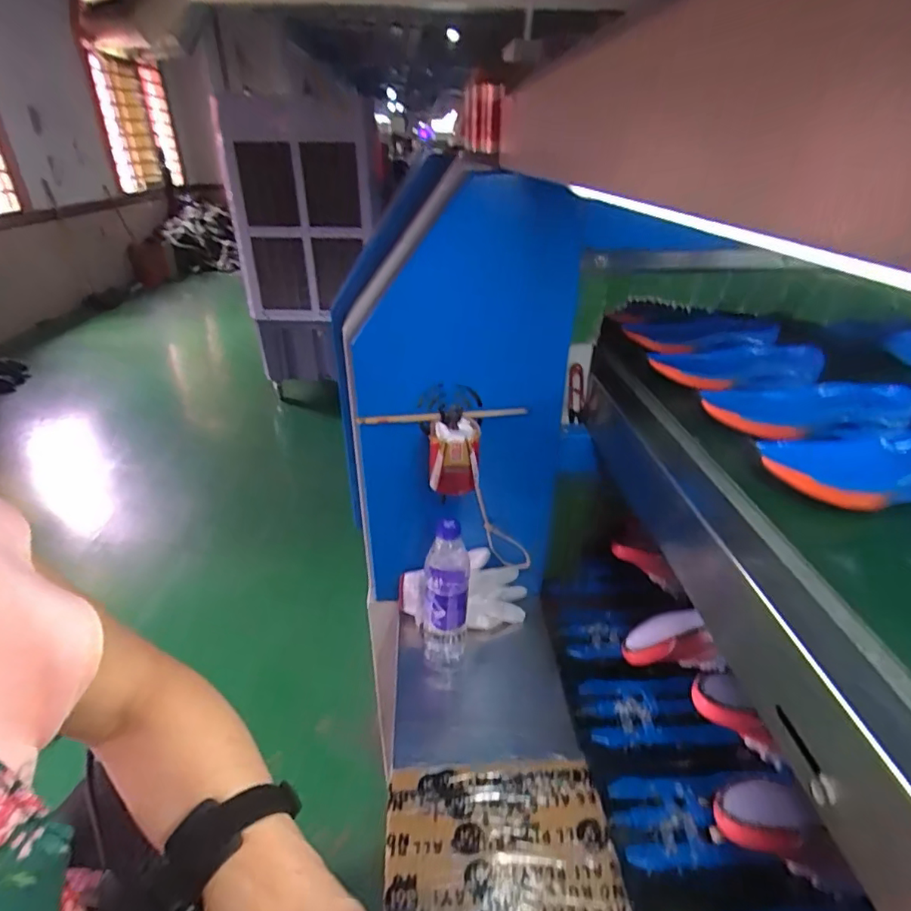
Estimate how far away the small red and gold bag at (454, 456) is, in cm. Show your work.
Edge pixels: (461, 416), (461, 495)
Physical size ≈ 10.5 cm
Apparent size = 495 - 416 = 79 px
Focal length ≈ 530 px
Distance from the camera = focal length * physical size / apparent size = 530 * 10.5 / 79 = 70.4 cm
